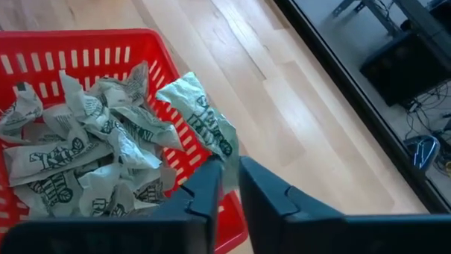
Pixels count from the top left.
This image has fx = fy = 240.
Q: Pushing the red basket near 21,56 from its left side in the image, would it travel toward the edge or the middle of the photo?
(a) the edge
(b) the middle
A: b
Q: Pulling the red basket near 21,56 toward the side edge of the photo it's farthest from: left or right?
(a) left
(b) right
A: b
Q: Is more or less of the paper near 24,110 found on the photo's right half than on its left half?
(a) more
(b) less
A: b
